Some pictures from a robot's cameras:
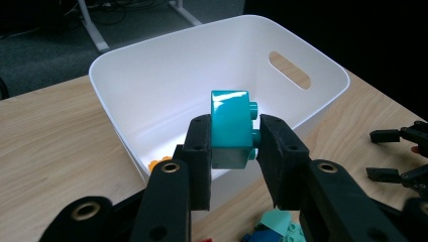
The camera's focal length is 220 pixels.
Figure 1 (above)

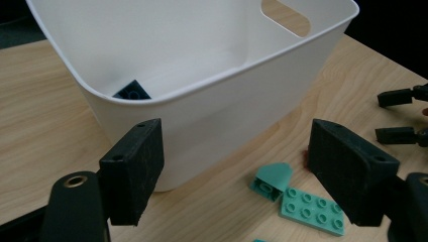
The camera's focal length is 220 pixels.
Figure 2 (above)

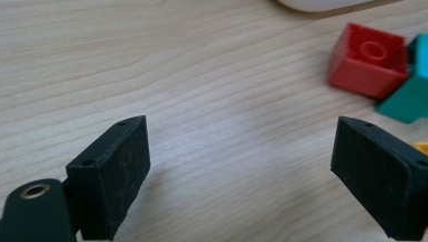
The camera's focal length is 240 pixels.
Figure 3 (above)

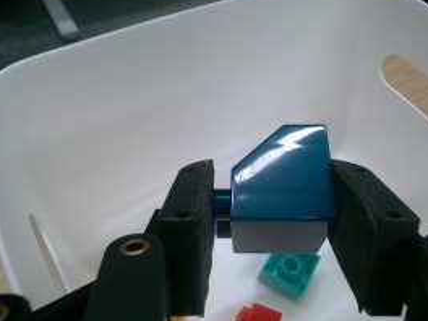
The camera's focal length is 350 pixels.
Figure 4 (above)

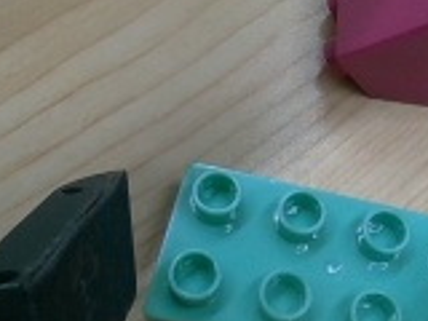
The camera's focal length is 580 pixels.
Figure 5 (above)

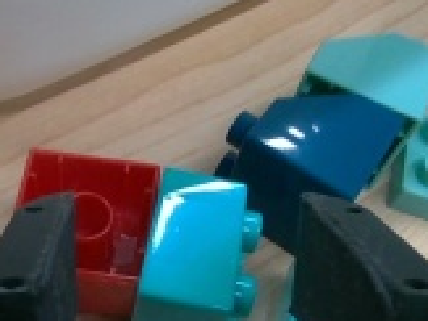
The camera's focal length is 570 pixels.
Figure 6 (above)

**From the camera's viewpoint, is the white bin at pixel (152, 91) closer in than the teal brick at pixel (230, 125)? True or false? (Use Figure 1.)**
False.

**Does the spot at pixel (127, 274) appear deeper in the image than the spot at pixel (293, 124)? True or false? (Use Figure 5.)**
False.

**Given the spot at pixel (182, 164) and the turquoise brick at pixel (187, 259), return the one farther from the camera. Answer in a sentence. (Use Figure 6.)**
The spot at pixel (182, 164) is more distant.

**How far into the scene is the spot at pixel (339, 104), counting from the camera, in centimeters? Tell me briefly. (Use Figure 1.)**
Looks like 44.8 cm.

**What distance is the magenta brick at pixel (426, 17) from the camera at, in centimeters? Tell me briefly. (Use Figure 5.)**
Depth: 11.3 cm.

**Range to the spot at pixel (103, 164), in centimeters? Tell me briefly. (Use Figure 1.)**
30.9 cm.

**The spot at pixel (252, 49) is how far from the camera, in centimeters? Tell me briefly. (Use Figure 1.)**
About 36.1 cm.

